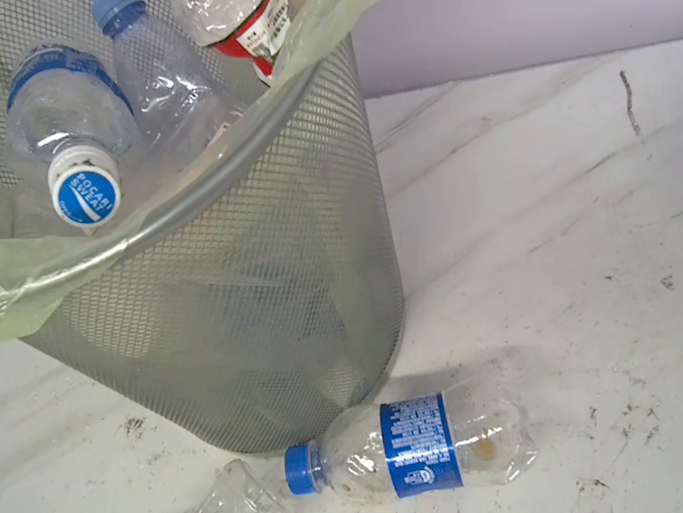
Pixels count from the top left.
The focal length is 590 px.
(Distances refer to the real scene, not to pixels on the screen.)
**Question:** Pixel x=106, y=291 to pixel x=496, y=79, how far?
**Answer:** They're about 18.1 inches apart.

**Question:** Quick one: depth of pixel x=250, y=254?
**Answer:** Pixel x=250, y=254 sits about 9.7 inches away.

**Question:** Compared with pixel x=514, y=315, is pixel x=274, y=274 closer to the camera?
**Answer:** Yes

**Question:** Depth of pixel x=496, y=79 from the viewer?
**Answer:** Depth: 22.6 inches.

